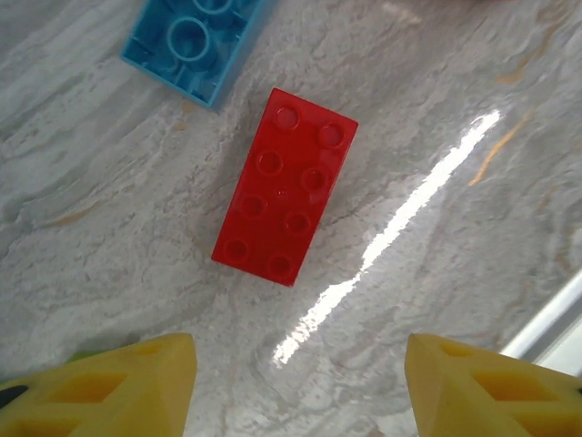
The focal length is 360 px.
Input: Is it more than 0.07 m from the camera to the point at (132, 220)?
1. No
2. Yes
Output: 2
